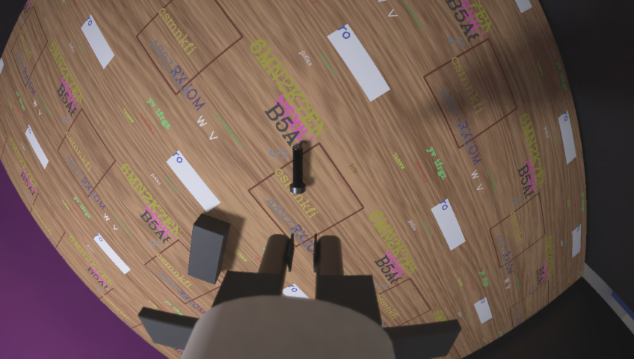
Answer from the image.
### Can you tell how far the block at 208,247 is from the camera? (in cm)
27.5 cm

### Measured from the camera, is the point at 110,278 farther than the bolt at 297,171?
yep

### Estimate the camera's range to the point at 514,57. (in cm)
22.0 cm

### What's the depth of the point at 549,340 in this frame? (in cm)
32.9 cm

### Looking at this photo, what's the depth of the point at 22,122? (in cm)
24.1 cm

